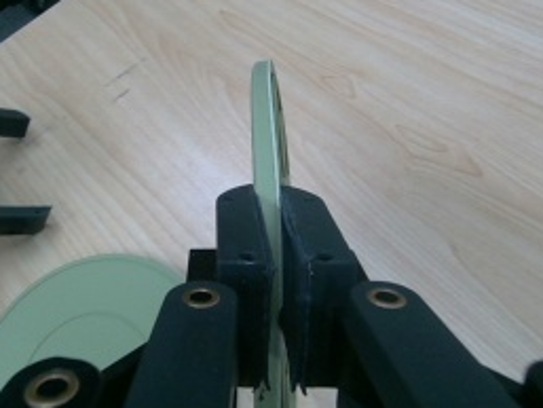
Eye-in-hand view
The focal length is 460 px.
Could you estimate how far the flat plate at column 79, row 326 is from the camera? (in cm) 26.4 centimeters from the camera.
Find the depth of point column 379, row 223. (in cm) About 28.4 centimeters from the camera.
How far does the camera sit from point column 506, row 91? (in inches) Somewhere near 12.5 inches.
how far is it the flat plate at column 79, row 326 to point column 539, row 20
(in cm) 37.6 centimeters or so.
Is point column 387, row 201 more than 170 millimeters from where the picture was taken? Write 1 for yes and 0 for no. 1
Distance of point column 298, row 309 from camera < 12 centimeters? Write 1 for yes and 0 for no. 1
